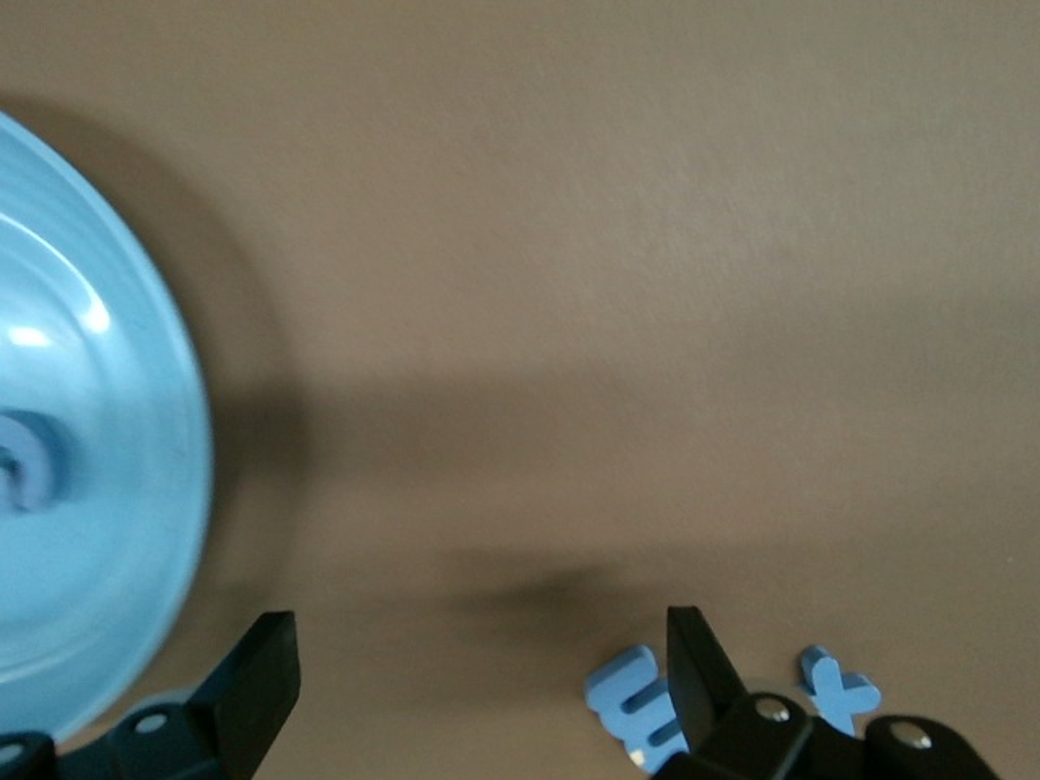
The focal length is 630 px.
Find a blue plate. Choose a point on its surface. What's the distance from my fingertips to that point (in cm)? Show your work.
Where the fingertips would meet: pixel (482, 621), depth: about 16.4 cm
Blue plate: pixel (99, 366), depth: about 18.2 cm
Forward = object depth - fingertip depth = 18.2 - 16.4 = 1.8 cm
Right of the fingertips: about -11.3 cm
Down from the fingertips: about -6.7 cm
Total distance = sqrt(forward^2 + right^2 + down^2) = sqrt(1.8^2 + (-11.3)^2 + (-6.7)^2) = 13.3 cm
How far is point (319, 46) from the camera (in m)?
0.18
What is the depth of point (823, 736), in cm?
10.2
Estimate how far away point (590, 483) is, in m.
0.19
